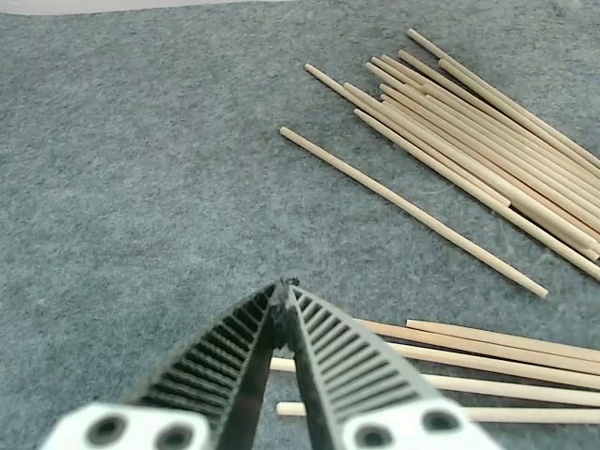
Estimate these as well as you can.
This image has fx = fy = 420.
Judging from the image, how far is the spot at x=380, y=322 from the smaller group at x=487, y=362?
around 5.2 cm
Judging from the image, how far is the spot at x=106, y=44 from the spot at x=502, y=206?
around 38.0 cm
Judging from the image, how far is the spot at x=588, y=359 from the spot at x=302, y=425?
around 13.4 cm
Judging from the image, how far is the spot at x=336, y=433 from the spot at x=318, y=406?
around 1.1 cm
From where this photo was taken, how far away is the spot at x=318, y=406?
around 8.5 cm
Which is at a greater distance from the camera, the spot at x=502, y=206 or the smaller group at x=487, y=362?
the spot at x=502, y=206
